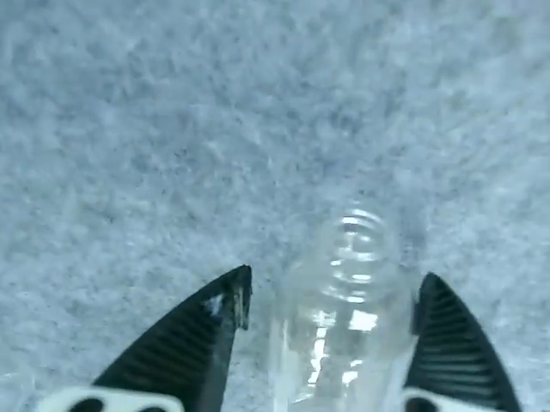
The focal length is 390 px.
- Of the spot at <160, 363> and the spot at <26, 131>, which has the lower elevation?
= spot at <26, 131>
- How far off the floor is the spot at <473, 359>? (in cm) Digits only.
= 4.1
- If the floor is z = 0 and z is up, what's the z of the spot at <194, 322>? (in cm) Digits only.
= 3.5
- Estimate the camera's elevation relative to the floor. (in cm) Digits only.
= 9.9
